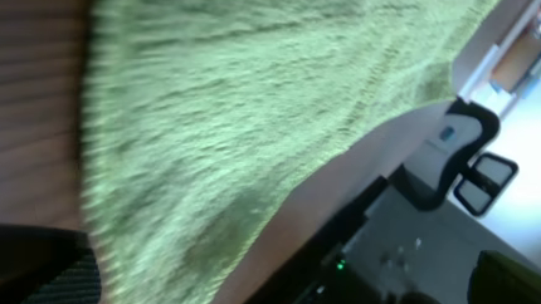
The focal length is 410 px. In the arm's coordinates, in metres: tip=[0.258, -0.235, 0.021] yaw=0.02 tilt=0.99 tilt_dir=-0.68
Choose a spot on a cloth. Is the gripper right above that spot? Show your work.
Cloth: at (288, 21)
Where the gripper would land: (173, 178)
Offset right in the image ≈ 0.045 m
Offset up in the image ≈ 0.021 m
Image right, in the arm's axes = (cos(yaw), sin(yaw)) = (cos(0.02), sin(0.02)) = (1.000, 0.020)
Image up, in the arm's axes = (-sin(yaw), cos(yaw)) = (-0.020, 1.000)
Move = offset right · image right + offset up · image up = 0.045 · (1.000, 0.020) + 0.021 · (-0.020, 1.000) = (0.045, 0.022) m
Goal = tip + move = (0.258, -0.235) + (0.045, 0.022) = (0.303, -0.213) m
Distance to move = √(0.045² + 0.022²) = 0.050 m
Lined up (within 0.02 m)? 0.050 ≥ 0.02, so no
